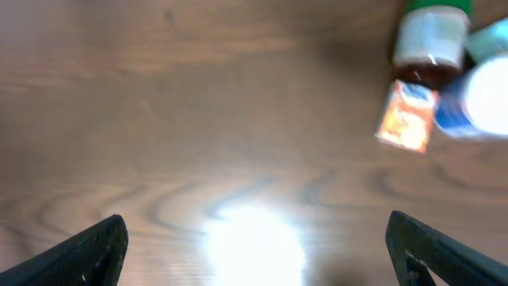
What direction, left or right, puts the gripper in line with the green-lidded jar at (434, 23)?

right

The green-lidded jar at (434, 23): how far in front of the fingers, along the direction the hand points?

about 234 mm

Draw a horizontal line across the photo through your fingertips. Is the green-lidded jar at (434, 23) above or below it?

above

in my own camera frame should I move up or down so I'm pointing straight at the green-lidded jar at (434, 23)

up

